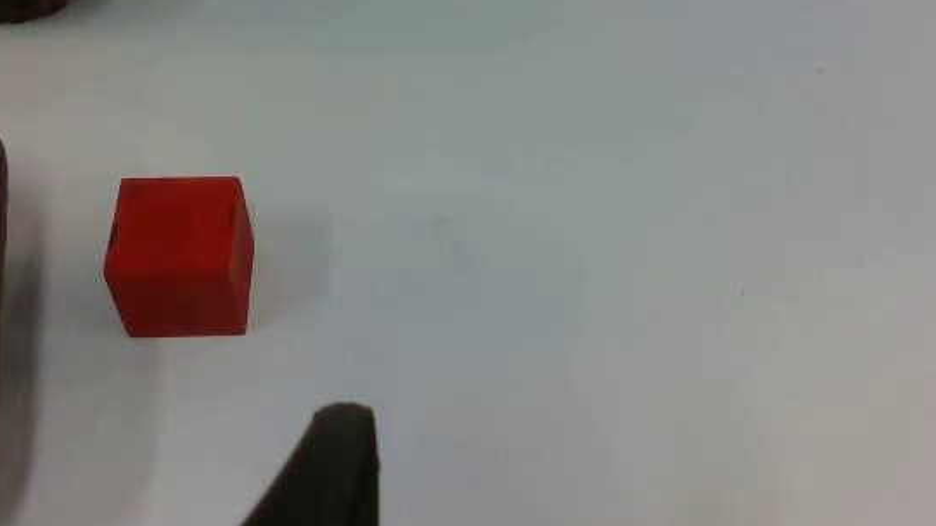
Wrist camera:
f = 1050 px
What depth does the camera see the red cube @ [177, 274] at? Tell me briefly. Looking through the camera, the red cube @ [177, 274] is about 15.8 in away.
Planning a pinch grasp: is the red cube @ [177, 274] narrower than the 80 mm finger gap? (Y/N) Y
